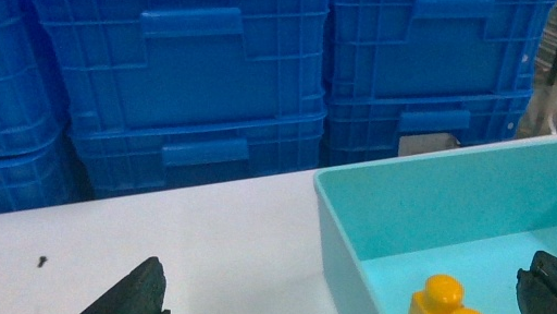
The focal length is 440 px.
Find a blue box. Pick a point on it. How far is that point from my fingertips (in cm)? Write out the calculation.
Where the fingertips would meet: at (348, 263), depth ≈ 10.0 cm
Blue box: at (227, 49), depth ≈ 49.8 cm
Ahead = object depth − fingertip depth = 49.8 − 10.0 = 39.8 cm
Right of the fingertips ≈ -10.1 cm
Down from the fingertips ≈ -15.2 cm
Total distance = √(ahead² + right² + down²) = √(39.8² + (-10.1)² + (-15.2)²) = 43.8 cm
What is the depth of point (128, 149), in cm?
53.5
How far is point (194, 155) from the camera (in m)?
0.541
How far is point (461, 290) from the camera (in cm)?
29.5
